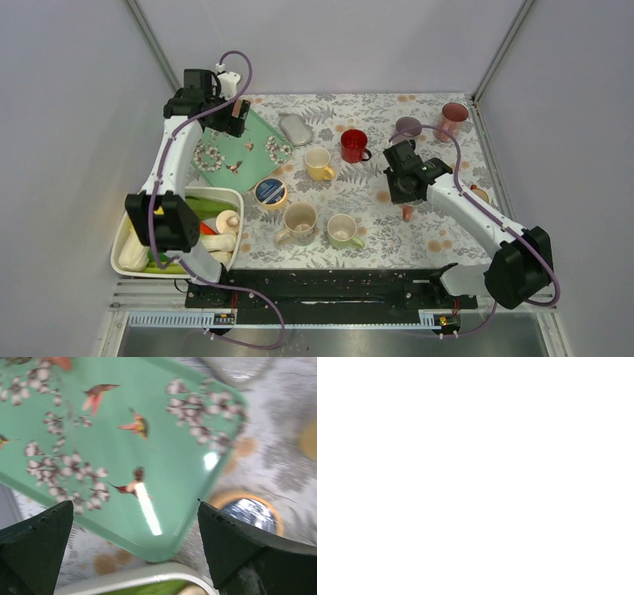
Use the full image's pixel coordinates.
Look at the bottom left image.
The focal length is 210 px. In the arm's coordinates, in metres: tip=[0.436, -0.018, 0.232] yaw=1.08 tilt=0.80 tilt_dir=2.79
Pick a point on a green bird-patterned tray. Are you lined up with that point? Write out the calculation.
Green bird-patterned tray: pixel (124, 431)
Where the gripper would land if lowered straight down: (153, 479)
Offset right in the image ≈ -0.049 m
Offset up in the image ≈ 0.079 m
Image right, in the arm's axes = (cos(yaw), sin(yaw)) = (cos(1.08), sin(1.08)) = (0.471, 0.882)
Image up, in the arm's axes = (-sin(yaw), cos(yaw)) = (-0.882, 0.471)
Move = offset right * image right + offset up * image up = -0.049 * (0.471, 0.882) + 0.079 * (-0.882, 0.471) = (-0.093, -0.006) m
Target = tip + move = (0.436, -0.018) + (-0.093, -0.006) = (0.343, -0.024) m
Distance to move = sqrt((-0.093)^2 + (-0.006)^2) = 0.093 m
Lined up (within 0.02 m)? 0.093 >= 0.02, so no
